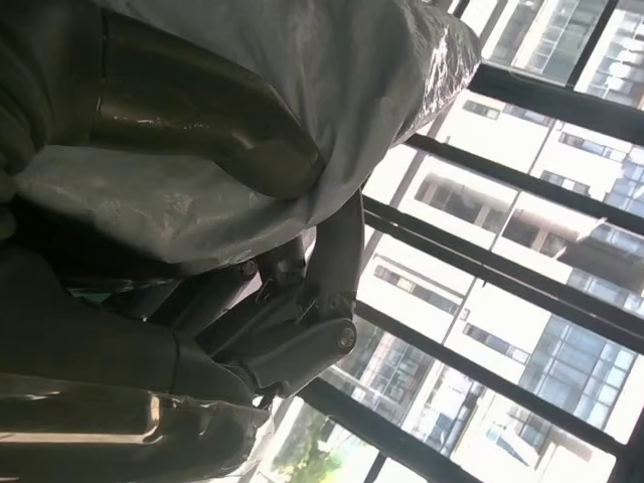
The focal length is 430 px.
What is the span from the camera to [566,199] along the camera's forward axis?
8.462 feet

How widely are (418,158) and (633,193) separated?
49.09 inches

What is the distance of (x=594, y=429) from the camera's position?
2.244 meters

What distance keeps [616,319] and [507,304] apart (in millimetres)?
546

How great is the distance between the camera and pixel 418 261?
2.771 metres

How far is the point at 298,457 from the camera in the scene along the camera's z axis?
2646mm

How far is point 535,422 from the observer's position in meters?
2.325

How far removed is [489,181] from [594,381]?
1275 millimetres

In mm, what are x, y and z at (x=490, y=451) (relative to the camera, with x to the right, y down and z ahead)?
(916, 1142, 2340)

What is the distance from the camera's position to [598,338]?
7.774 ft

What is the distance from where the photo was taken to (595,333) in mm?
2378

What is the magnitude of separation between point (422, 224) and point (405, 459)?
1400 millimetres

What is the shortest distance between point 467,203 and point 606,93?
1.082m

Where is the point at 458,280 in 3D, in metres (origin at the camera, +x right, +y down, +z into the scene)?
(0.835, 0.238, 2.665)

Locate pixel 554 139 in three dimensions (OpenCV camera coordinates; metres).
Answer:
(1.436, -0.630, 2.686)

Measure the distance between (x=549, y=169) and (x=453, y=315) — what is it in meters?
1.066

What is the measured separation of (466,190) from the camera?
9.101 ft

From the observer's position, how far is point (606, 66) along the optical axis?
2731 mm
